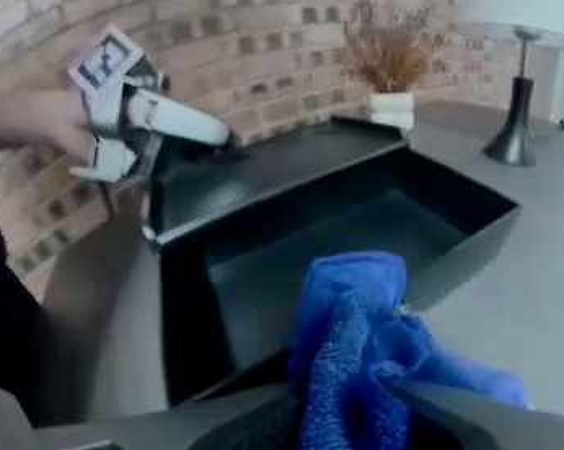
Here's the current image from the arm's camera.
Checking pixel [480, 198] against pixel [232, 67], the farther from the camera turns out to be pixel [232, 67].
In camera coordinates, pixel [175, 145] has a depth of 293 mm.
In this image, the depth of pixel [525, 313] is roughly 110 mm.
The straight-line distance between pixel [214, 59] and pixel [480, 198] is 622 mm.
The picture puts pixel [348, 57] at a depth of 667 mm.
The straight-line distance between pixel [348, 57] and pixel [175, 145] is 643 mm.
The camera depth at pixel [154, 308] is 224 mm.
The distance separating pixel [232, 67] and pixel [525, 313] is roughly 700 mm.
